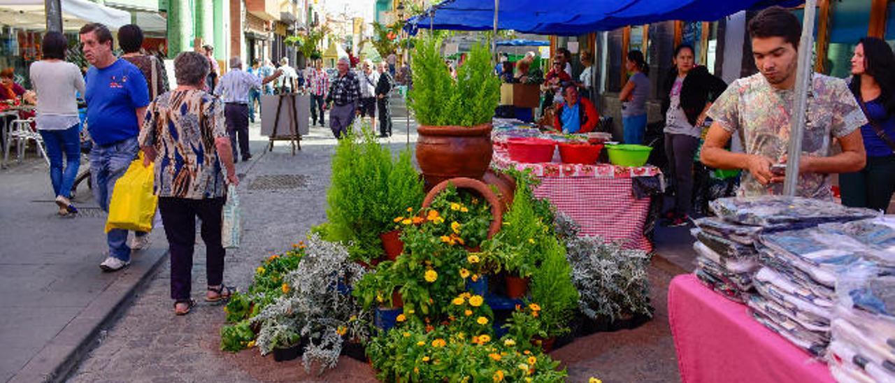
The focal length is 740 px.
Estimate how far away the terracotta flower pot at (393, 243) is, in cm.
437.9
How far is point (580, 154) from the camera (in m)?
6.680
